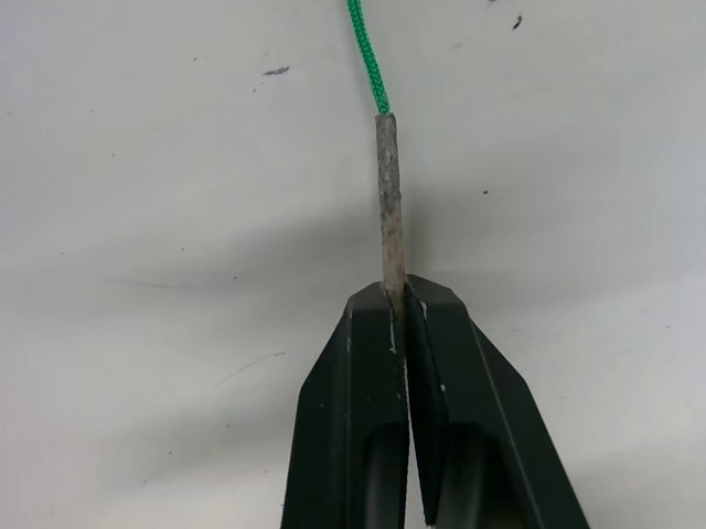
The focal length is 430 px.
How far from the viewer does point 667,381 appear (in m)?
0.11

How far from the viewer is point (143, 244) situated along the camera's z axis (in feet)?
0.33

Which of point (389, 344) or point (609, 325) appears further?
point (609, 325)

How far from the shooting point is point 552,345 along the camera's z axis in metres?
0.10

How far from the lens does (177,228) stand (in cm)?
10.0

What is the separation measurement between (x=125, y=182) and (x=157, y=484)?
0.230 ft

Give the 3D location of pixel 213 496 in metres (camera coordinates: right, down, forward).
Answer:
(-0.032, 0.054, 0.099)

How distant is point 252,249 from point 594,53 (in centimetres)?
9.9

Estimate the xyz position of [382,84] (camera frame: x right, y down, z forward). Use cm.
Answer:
(0.7, -4.2, 10.2)

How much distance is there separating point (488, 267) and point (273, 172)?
5.6 cm

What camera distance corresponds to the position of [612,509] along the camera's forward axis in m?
0.10

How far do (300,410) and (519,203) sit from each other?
0.07m

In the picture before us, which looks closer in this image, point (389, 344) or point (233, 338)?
point (389, 344)

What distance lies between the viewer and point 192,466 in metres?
0.10

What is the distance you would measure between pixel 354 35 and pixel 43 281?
93mm

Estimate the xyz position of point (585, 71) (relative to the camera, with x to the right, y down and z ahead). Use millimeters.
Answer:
(59, -48, 108)

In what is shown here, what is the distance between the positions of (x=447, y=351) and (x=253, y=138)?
0.07 metres

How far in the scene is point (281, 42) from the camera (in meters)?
0.10

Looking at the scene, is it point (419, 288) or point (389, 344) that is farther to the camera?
point (419, 288)

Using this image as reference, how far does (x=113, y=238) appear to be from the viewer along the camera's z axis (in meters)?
0.10

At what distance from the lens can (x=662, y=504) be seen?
10.5 cm
